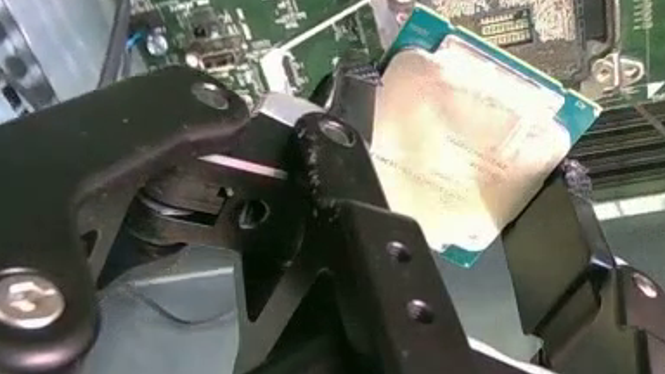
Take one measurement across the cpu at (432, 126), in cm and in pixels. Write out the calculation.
True span: about 4.1 cm
Endpoints: (376, 92), (536, 189)
Span in the image = sqrt((536 - 376)^2 + (189 - 92)^2) = 187 px
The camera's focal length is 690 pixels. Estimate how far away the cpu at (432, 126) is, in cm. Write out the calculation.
Depth = focal length * true span / span in the image = 690 * 4.1 / 187 = 15.1 cm
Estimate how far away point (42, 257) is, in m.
0.064
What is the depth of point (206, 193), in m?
0.101
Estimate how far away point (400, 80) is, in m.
0.136
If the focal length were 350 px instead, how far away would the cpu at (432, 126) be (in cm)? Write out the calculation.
Depth = focal length * true span / span in the image = 350 * 4.1 / 187 = 7.7 cm
